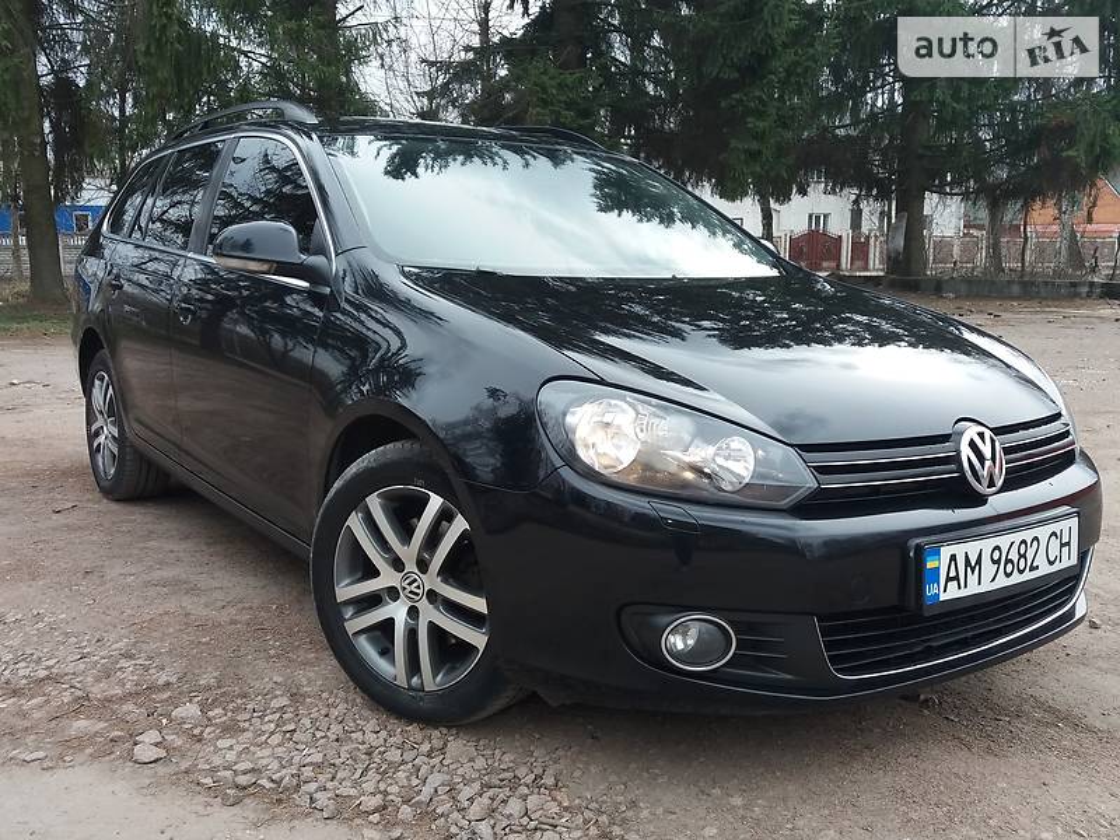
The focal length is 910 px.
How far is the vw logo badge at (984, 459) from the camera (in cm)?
180.7
